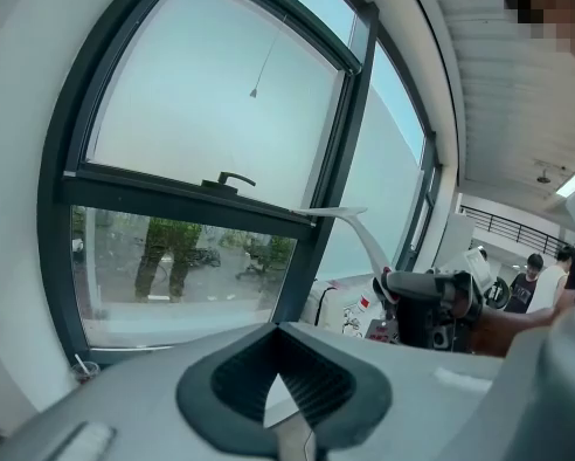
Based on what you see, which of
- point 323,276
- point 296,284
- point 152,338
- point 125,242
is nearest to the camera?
point 125,242

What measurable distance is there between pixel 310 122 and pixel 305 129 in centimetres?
4.1

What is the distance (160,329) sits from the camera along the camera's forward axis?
0.566 metres

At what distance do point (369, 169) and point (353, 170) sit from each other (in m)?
0.196

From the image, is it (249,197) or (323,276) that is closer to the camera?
(249,197)

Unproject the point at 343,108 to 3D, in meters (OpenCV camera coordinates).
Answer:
(0.248, -0.535, 0.678)

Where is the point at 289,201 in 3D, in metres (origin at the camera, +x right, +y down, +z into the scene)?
(0.008, -0.121, 0.738)

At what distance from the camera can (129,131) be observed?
33.6cm

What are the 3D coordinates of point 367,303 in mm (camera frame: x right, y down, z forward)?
(755, 676, 1513)

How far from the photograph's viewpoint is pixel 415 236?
232.3 cm

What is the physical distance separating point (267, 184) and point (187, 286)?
500 millimetres

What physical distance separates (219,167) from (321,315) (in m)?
0.845

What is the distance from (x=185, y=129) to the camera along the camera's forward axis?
42.8 centimetres

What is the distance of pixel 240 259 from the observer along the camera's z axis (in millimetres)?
715

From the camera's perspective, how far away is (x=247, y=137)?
1.806ft

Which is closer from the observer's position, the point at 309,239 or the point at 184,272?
the point at 184,272

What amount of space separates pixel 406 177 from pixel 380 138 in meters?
0.712

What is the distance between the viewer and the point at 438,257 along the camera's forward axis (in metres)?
2.312

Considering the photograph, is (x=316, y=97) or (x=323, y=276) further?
(x=323, y=276)

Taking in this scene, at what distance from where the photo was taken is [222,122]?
1.599 feet

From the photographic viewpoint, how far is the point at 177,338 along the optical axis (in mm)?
603

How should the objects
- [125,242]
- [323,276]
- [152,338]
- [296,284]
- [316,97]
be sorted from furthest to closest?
[323,276], [296,284], [316,97], [152,338], [125,242]

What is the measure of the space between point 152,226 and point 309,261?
640 millimetres
